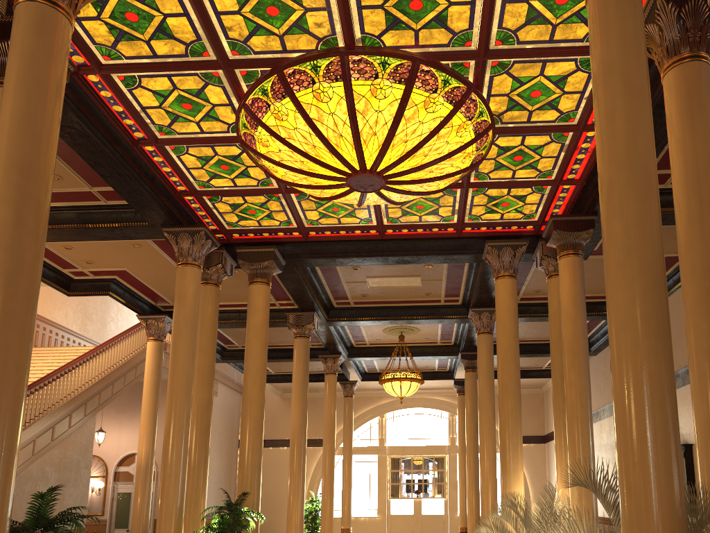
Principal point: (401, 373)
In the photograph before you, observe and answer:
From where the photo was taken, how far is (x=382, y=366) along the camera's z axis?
2018cm

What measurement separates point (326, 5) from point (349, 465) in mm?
16552

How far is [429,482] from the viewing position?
2478 centimetres

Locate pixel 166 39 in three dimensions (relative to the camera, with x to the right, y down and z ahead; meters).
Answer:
(-2.23, -3.09, 5.57)

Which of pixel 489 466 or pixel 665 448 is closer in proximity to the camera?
pixel 665 448

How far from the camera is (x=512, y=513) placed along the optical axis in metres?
8.73

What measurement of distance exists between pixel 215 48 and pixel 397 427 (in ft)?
67.0

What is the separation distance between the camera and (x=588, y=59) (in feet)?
19.3

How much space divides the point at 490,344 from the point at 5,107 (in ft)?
32.7

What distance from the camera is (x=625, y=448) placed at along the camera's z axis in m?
3.42

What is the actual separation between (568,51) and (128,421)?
17.8m

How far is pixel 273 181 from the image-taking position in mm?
8125

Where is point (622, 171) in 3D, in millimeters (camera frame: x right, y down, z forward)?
(1323, -1236, 3676)

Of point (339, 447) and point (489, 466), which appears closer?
point (489, 466)

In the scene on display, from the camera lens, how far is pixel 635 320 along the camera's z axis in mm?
3489

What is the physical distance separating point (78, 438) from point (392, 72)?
1162cm

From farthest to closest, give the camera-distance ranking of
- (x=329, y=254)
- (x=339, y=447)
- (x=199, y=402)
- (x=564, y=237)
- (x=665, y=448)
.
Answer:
(x=339, y=447) → (x=329, y=254) → (x=199, y=402) → (x=564, y=237) → (x=665, y=448)

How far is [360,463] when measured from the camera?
2506 cm

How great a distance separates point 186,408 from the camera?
27.7 ft

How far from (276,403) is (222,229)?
55.6 ft

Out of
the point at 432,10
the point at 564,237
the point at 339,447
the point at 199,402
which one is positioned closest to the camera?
the point at 432,10

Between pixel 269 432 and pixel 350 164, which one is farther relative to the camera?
pixel 269 432

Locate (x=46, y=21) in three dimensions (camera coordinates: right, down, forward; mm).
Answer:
(-2442, -2382, 4082)
